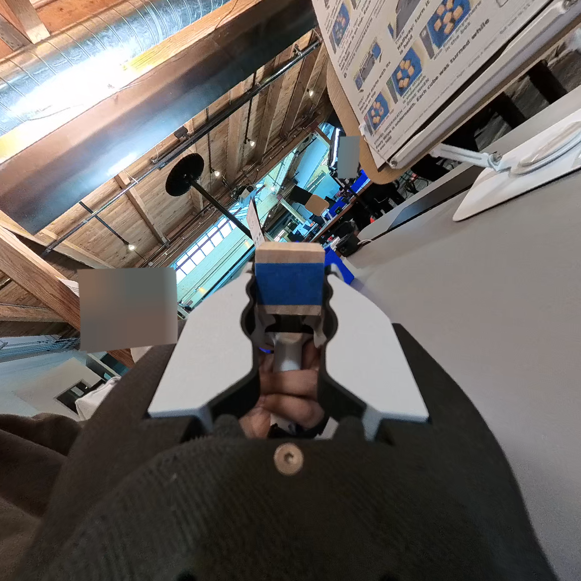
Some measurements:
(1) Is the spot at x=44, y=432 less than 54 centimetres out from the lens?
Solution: yes
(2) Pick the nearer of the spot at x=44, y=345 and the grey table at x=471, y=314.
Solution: grey table at x=471, y=314
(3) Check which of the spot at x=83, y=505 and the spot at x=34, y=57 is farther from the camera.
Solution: spot at x=34, y=57
